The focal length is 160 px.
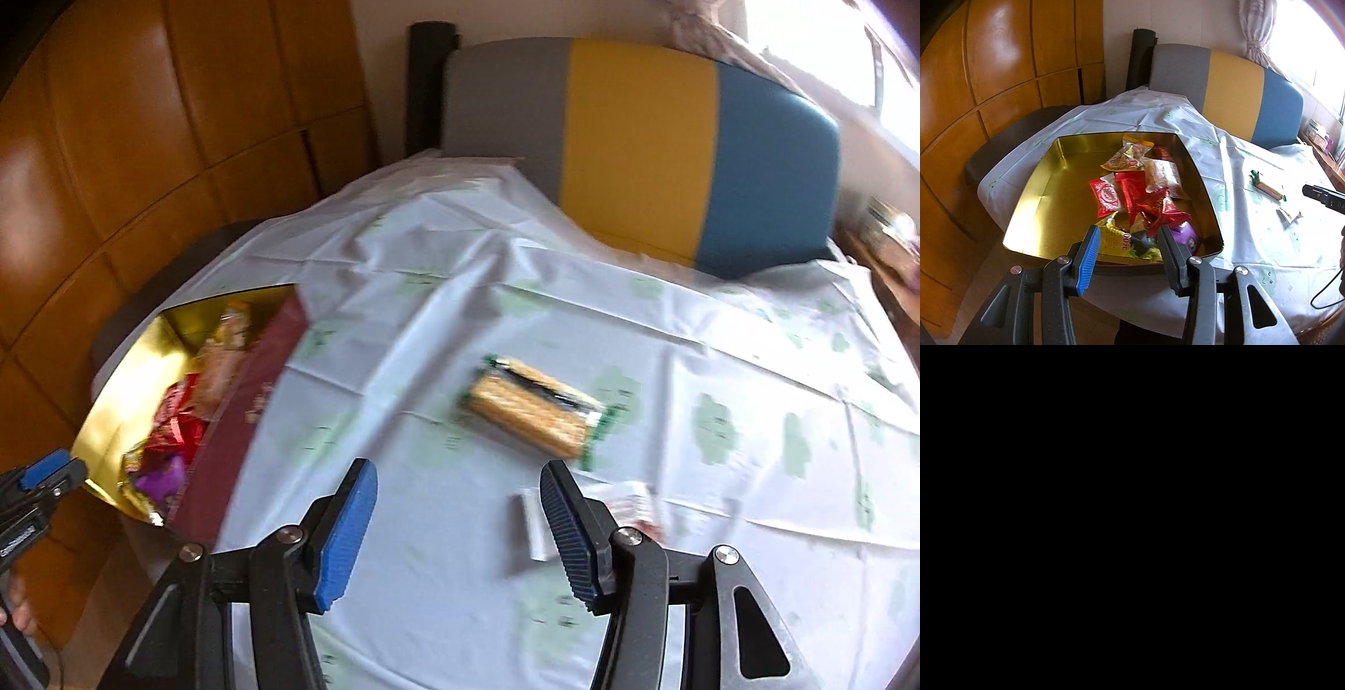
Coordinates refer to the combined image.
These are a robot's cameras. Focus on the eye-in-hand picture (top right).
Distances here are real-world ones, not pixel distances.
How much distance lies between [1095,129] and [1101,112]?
0.496ft

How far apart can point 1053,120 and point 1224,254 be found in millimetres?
671

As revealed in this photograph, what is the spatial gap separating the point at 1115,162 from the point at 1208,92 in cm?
88.0

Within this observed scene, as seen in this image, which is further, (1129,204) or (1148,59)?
(1148,59)

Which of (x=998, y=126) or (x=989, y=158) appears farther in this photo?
(x=998, y=126)

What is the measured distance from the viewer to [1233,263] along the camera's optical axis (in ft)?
0.603

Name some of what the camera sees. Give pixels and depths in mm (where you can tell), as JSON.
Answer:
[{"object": "cracker packet", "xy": [1267, 187], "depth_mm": 270}, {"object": "gold-lined tin", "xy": [1044, 185], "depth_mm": 291}, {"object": "small wrapper", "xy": [1287, 216]}, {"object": "yellow packet", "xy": [1116, 241], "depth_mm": 181}, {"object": "clear nut bag", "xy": [1130, 156]}]

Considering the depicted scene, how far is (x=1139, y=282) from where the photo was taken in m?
0.180

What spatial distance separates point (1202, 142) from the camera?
0.402 metres

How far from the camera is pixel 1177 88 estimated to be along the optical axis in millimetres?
868

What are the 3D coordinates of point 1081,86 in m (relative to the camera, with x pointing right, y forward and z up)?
(-0.355, 1.027, 0.746)

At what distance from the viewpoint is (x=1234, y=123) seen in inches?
32.20

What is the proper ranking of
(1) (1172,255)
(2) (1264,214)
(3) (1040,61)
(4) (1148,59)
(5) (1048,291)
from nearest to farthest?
(5) (1048,291) → (1) (1172,255) → (2) (1264,214) → (3) (1040,61) → (4) (1148,59)

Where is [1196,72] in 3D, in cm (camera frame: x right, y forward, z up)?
(41.4, 76.7, 70.2)

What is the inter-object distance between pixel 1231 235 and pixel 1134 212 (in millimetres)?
164

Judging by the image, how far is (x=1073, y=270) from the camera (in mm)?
68

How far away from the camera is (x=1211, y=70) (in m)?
0.713

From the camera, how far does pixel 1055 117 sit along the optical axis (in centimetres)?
58.3
